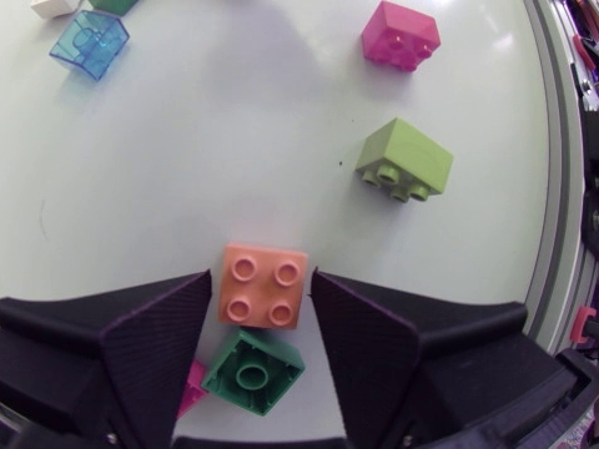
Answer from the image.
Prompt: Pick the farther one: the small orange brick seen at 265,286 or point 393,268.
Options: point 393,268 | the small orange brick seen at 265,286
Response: point 393,268

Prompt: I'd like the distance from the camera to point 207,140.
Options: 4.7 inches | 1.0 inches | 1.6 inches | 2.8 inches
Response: 4.7 inches

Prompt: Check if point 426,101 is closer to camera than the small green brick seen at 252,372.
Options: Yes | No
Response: No

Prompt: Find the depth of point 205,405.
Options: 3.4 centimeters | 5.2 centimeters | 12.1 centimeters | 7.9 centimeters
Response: 12.1 centimeters

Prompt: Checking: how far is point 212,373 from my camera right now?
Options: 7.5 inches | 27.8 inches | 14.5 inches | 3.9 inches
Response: 3.9 inches

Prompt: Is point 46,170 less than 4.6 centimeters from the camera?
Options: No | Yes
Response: No

